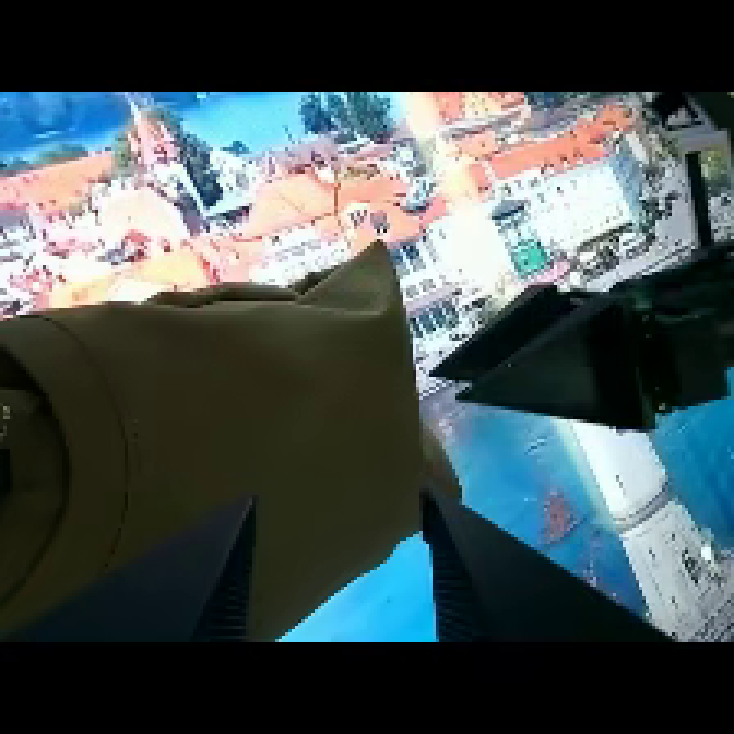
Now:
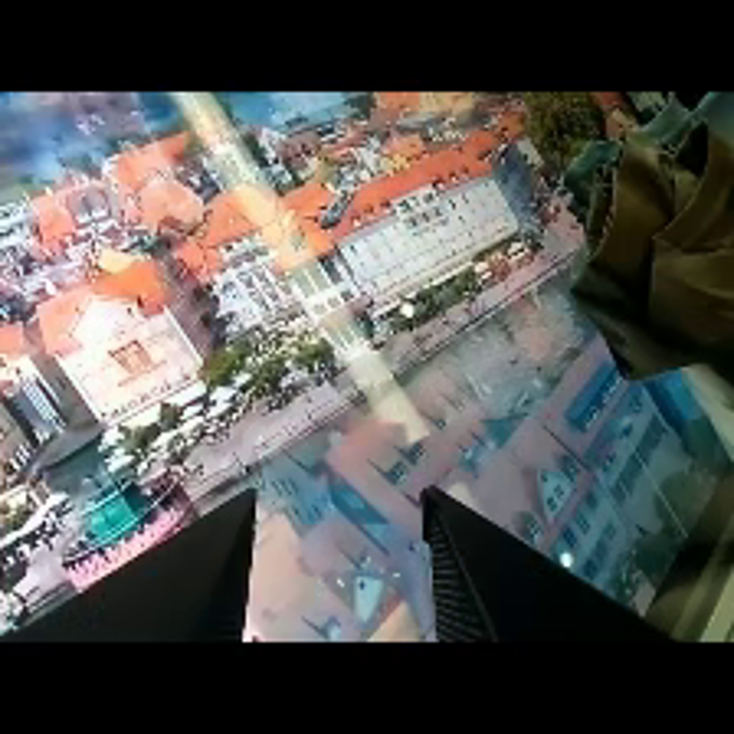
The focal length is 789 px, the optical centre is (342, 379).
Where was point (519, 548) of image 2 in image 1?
on the gripper
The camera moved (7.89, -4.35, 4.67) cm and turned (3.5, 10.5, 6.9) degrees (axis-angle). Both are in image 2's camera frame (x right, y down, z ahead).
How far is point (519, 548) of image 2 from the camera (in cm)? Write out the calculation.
Same point in image 1: it moves with the camera, so can't triangulate
Depth by eye ≈ 13.3 cm
